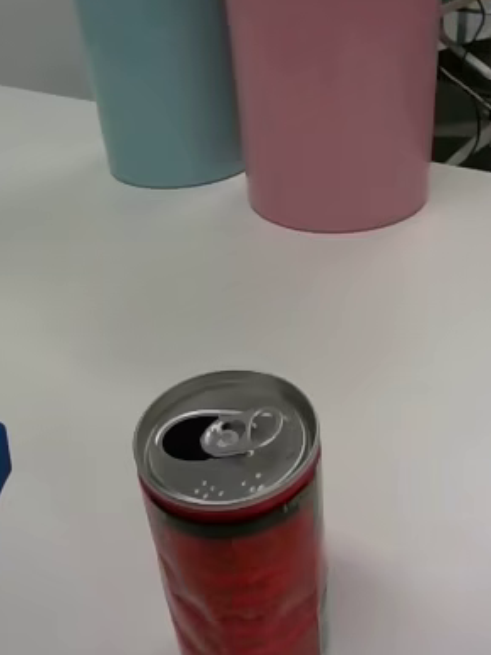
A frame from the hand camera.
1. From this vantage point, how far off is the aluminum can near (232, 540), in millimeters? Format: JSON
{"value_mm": 178}
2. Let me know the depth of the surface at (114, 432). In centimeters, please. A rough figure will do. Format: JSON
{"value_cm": 34}
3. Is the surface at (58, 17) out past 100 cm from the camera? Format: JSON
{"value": true}
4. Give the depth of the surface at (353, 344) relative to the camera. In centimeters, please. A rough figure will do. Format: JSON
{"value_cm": 38}
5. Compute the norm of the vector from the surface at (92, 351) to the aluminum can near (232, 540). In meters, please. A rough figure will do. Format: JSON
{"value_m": 0.24}
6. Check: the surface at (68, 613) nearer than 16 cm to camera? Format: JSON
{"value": false}
